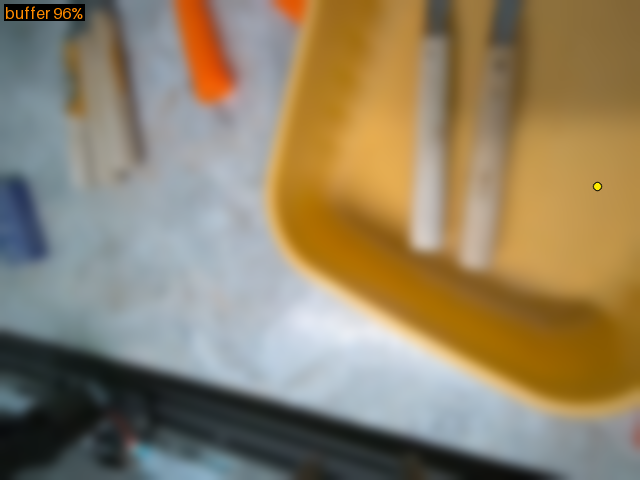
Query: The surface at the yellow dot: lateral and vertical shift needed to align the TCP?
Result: Roughly 155 mm to the right and 37 mm up.
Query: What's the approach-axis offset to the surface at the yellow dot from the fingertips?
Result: 161 mm forward.
